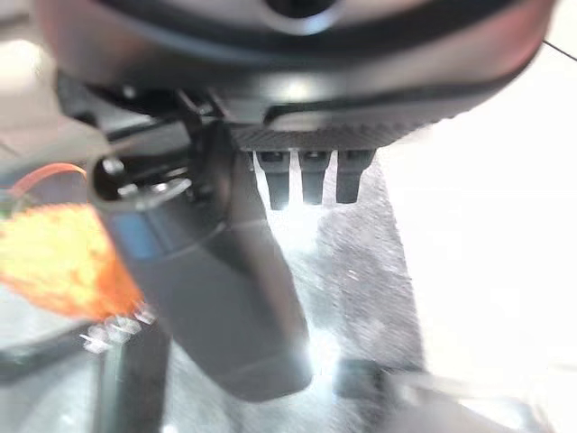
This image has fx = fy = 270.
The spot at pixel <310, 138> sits 7 centimetres from the camera.
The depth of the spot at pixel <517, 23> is 4 centimetres.
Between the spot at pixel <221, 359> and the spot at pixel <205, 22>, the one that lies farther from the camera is the spot at pixel <221, 359>.
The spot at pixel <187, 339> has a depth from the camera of 7 centimetres.
